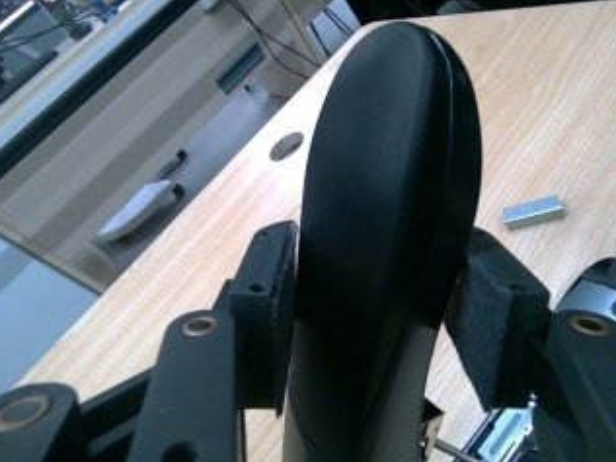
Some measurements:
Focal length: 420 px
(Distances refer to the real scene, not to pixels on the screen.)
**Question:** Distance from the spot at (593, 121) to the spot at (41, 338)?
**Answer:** about 1.56 m

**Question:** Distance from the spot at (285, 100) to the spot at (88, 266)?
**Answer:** about 1.14 m

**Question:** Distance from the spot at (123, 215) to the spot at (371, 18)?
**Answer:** about 1.33 m

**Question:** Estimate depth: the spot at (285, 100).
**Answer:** about 2.05 m

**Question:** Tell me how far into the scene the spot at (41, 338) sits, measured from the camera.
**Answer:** about 1.37 m

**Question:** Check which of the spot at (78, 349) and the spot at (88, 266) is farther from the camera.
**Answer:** the spot at (88, 266)

